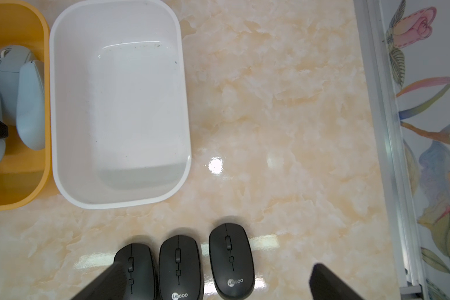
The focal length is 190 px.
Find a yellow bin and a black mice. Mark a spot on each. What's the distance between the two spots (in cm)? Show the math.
Yellow bin: pixel (3, 193), depth ≈ 28.3 cm
Black mice: pixel (230, 256), depth ≈ 26.0 cm
Offset in the image plane ≈ 33.9 cm
Depth offset = 28.3 - 26.0 = 2.3 cm
Distance = sqrt(offset in the image plane^2 + depth offset^2) = sqrt(33.9^2 + 2.3^2) = 34.0 cm
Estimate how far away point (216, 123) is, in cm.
30.3
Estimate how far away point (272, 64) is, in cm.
31.3
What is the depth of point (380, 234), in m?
0.294
